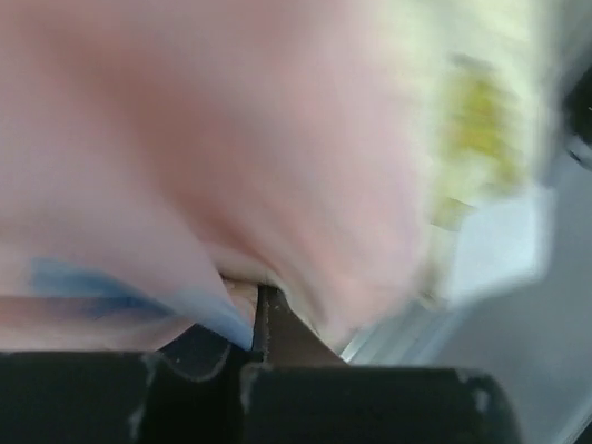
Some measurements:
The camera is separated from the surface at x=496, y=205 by 0.19 m.
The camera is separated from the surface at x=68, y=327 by 0.14 m.
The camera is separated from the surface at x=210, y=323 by 0.10 m.
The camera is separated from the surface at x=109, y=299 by 0.14 m.
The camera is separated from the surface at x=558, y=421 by 0.60 m.
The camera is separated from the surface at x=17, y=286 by 0.14 m.
